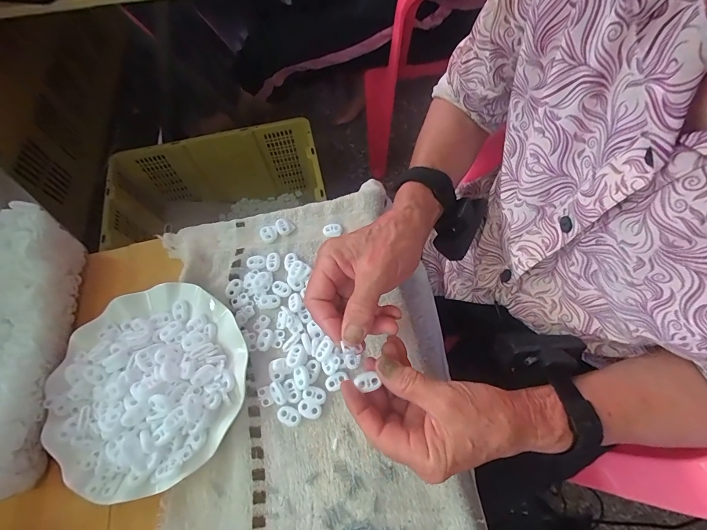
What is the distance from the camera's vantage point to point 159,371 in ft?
1.01

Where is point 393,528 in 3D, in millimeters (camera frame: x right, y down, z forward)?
(33, 218, 280)

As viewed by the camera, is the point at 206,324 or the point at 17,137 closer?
the point at 206,324

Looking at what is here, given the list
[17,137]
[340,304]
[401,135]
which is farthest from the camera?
[401,135]

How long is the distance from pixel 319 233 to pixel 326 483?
0.25m

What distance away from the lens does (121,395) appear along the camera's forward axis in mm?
297

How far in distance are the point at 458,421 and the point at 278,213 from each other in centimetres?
29.6

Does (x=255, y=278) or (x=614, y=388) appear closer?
(x=614, y=388)

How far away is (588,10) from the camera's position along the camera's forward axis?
0.697 ft

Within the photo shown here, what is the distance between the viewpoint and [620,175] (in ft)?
0.73

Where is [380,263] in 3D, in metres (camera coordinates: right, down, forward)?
(0.020, -0.001, 0.257)

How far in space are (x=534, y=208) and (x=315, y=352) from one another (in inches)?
9.56

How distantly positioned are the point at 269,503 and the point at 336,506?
0.06 m

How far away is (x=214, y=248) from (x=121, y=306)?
0.360ft

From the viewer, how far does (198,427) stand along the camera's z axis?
0.29m

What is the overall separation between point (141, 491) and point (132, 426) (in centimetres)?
5.2

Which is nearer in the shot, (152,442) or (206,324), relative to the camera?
(152,442)

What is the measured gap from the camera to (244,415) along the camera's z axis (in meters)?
0.31

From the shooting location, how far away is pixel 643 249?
0.23m

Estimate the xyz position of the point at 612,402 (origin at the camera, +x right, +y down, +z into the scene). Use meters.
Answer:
(0.208, 0.110, 0.272)

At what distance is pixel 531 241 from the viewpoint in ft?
1.04

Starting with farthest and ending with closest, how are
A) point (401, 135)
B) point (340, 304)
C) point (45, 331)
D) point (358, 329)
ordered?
1. point (401, 135)
2. point (45, 331)
3. point (340, 304)
4. point (358, 329)

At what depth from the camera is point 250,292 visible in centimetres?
37.0
